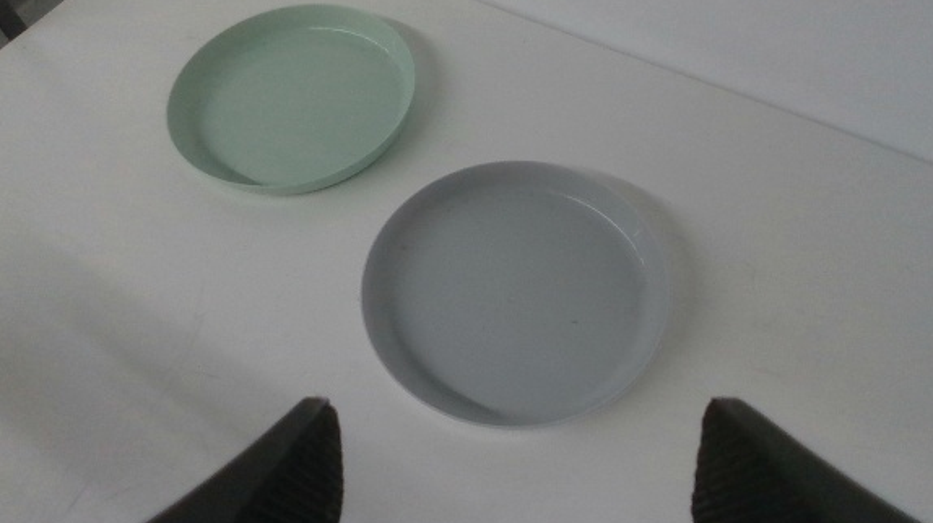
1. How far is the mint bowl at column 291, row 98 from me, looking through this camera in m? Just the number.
0.563
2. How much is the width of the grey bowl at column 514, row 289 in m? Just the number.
0.184
